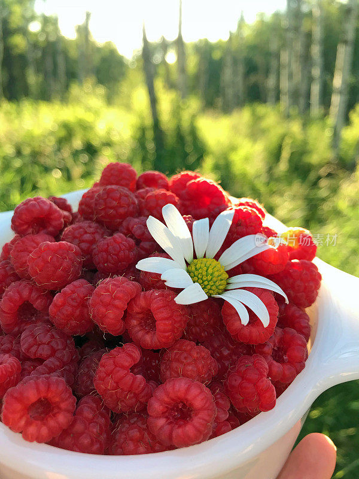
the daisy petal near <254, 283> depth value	15.2 centimeters
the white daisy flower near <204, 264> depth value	15.6 centimeters
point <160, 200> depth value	16.8 centimeters
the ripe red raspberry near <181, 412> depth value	13.5 centimeters
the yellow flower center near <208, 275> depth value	15.3 centimeters
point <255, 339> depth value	14.2 centimeters
